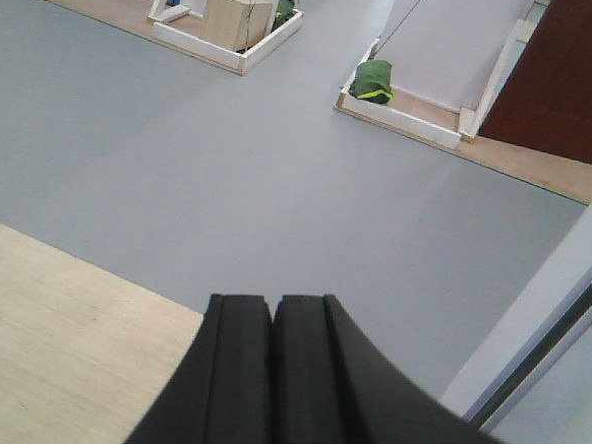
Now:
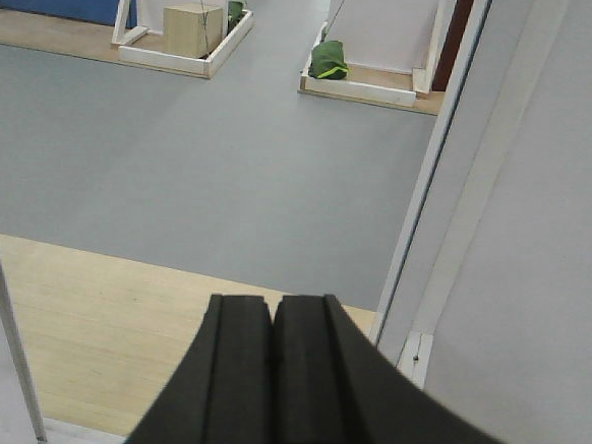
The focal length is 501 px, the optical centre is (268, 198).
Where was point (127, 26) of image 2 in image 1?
[168, 3]
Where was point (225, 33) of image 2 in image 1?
[269, 29]
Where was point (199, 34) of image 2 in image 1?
[241, 25]
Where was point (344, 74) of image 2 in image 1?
[387, 99]
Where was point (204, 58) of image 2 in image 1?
[241, 52]
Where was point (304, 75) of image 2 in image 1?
[344, 92]
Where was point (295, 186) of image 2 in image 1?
[308, 215]
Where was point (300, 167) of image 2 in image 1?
[318, 194]
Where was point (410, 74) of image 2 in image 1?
[458, 113]
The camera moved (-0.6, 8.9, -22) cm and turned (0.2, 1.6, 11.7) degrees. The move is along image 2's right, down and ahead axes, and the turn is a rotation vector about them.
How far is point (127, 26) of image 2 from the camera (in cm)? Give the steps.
Same point in image 1: (168, 3)
Lens distortion: small
Without the rotation = (168, 3) rotated by (-0.2, -1.6, -11.7) degrees = (116, 30)
Shift in x = 116 - 127 = -11 px
Pixels from centre = 116 - 268 = -152 px
Depth = (focal length × move right - pixels from centre × move ahead) / shift = (501 × (-0.6) - (-152) × (-22)) / (-11) = (-300.6 - 3344) / (-11) = -3644.6 / (-11) = 331.3 cm
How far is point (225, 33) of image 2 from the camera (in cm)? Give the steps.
Same point in image 1: (269, 29)
Lens distortion: small
Without the rotation = (269, 29) rotated by (-0.2, -1.6, -11.7) degrees = (221, 35)
Shift in x = 221 - 225 = -4 px, too small to triangulate
Depth by eye ≈ 316.5 cm
